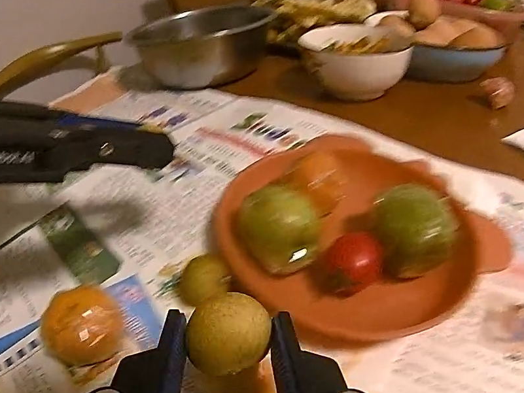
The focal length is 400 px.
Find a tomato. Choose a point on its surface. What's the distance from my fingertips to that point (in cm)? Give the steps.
Where the fingertips would meet: at (231, 335), depth ≈ 12.9 cm
Tomato: at (350, 264), depth ≈ 18.8 cm
Forward = object depth - fingertip depth = 18.8 - 12.9 = 5.9 cm
Right of the fingertips ≈ 5.8 cm
Down from the fingertips ≈ -1.7 cm
Distance = √(forward² + right² + down²) = √(5.9² + 5.8² + (-1.7)²) = 8.4 cm
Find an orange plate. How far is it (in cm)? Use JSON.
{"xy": [390, 308], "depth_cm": 18.8}
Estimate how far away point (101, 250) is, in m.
0.260
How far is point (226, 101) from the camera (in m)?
0.414
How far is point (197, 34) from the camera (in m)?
0.517
